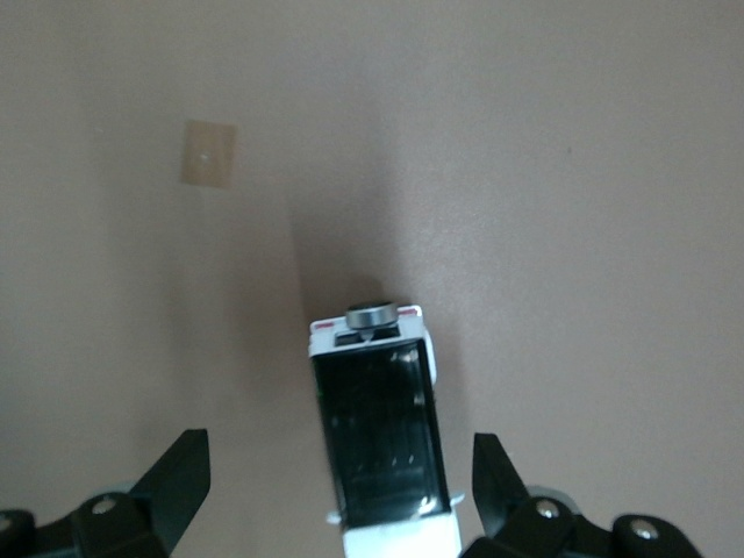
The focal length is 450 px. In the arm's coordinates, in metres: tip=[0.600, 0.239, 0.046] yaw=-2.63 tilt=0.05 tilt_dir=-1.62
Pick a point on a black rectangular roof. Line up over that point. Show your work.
Black rectangular roof: pixel (378, 436)
Where the gripper would land: (345, 442)
Offset right in the image ~ 0.013 m
Offset up in the image ~ 0.002 m
Image right, in the arm's axes = (cos(yaw), sin(yaw)) = (cos(-2.63), sin(-2.63)) = (-0.872, -0.490)
Image up, in the arm's axes = (-sin(yaw), cos(yaw)) = (0.490, -0.872)
Move = offset right * image right + offset up * image up = 0.013 * (-0.872, -0.490) + 0.002 * (0.490, -0.872) = (-0.010, -0.008) m
New position = tip + move = (0.600, 0.239) + (-0.010, -0.008) = (0.590, 0.231) m
Distance to move = sqrt((-0.010)**2 + (-0.008)**2) = 0.013 m
Already lined up (within 0.02 m)? 0.013 < 0.02, so yes
